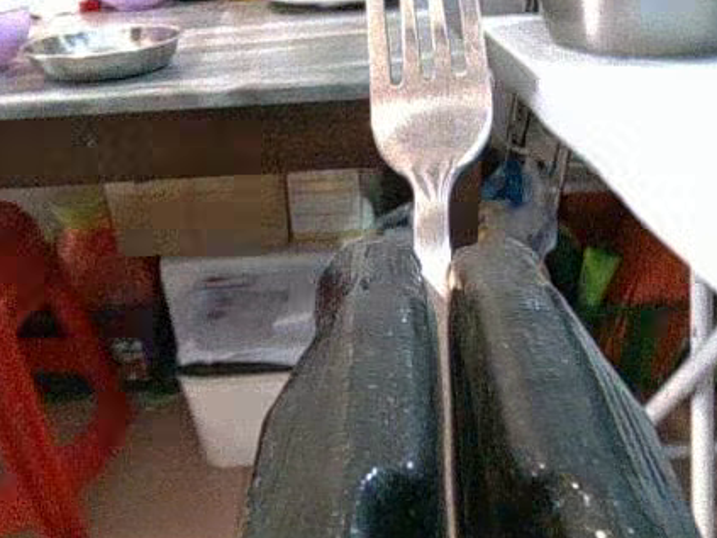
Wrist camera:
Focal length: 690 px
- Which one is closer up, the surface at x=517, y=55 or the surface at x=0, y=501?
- the surface at x=517, y=55
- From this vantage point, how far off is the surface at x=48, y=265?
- about 103.7 centimeters
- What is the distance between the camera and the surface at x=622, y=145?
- about 46.5 centimeters
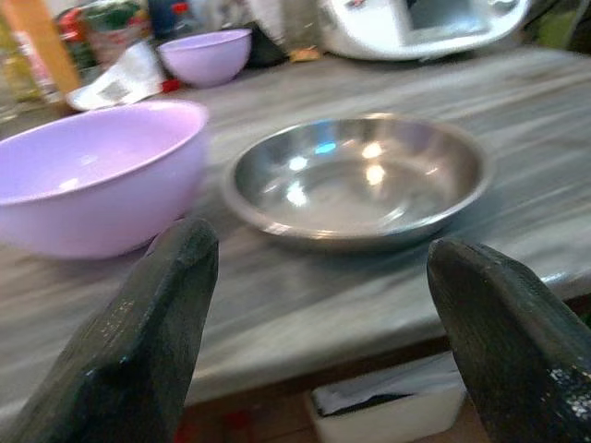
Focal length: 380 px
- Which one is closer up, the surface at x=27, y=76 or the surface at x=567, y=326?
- the surface at x=567, y=326
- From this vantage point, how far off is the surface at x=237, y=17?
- about 66.2 centimeters
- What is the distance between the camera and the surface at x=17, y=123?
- about 55.9 centimeters
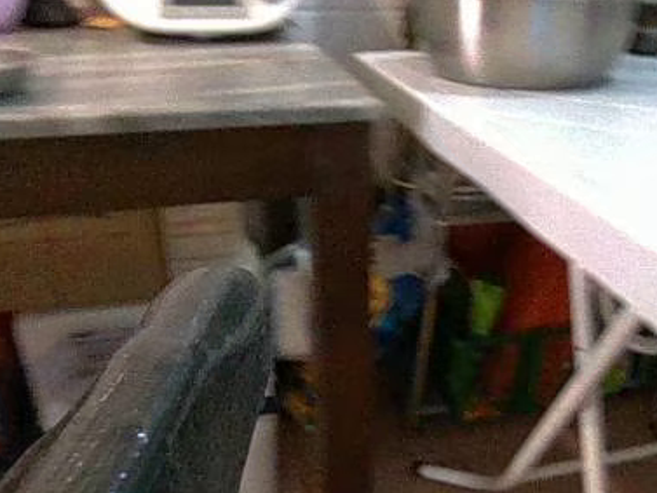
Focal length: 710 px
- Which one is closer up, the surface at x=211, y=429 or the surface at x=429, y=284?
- the surface at x=211, y=429
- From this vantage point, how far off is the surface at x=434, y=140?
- about 66.9 centimeters
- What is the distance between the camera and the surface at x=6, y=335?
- about 124.2 centimeters
